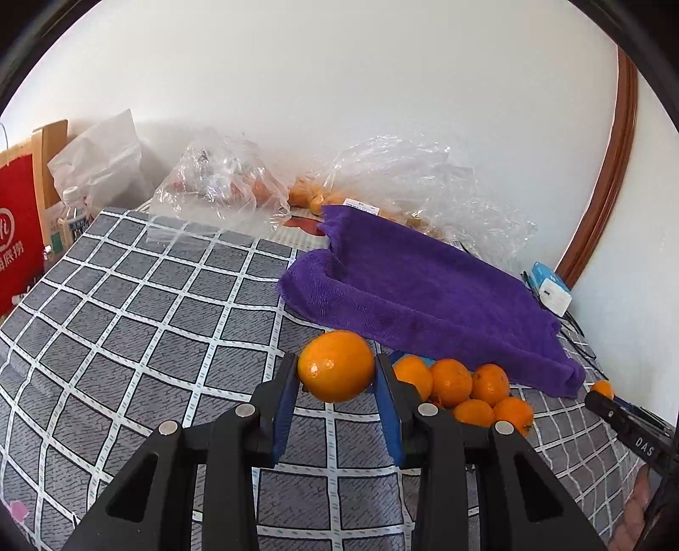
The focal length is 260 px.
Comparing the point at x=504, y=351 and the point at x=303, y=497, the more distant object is the point at x=504, y=351.
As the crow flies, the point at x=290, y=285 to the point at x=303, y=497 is 16 centimeters.
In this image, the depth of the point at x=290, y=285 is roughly 21 centimeters.
